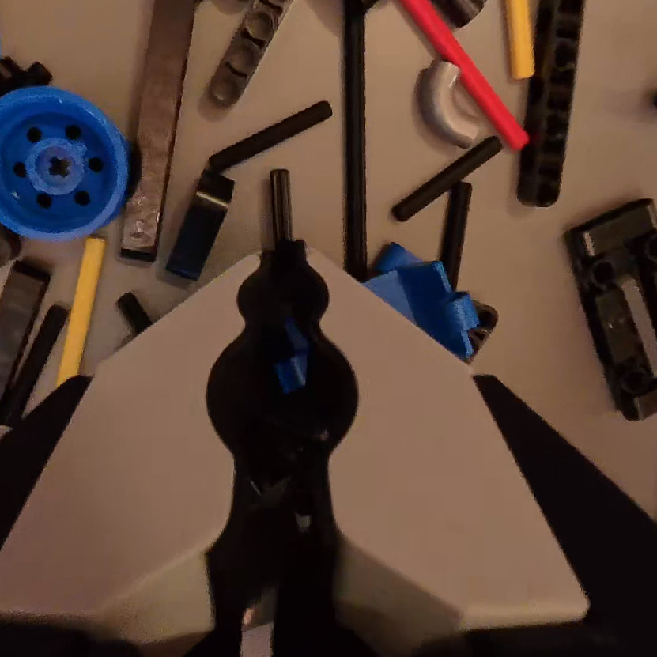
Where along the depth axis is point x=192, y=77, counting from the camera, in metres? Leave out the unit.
0.144
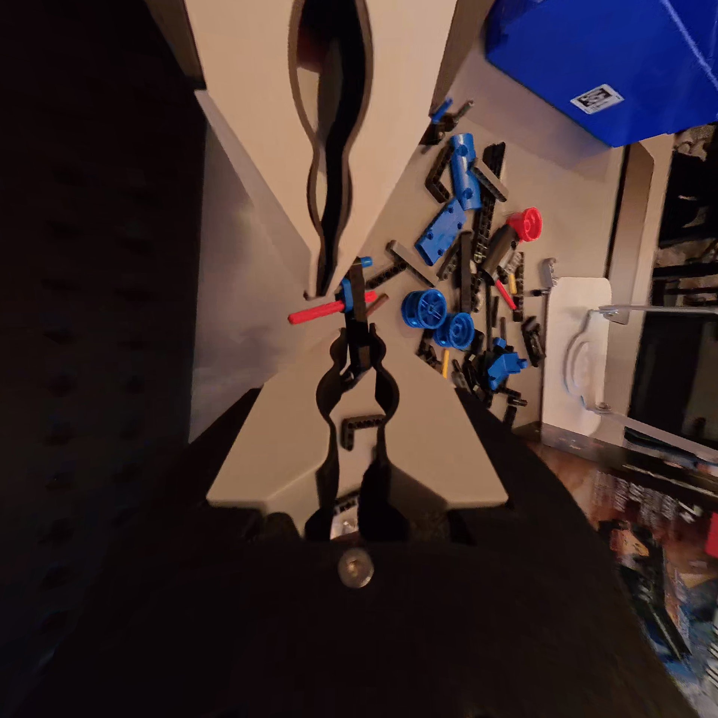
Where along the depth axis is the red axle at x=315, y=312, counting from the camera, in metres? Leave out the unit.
0.126
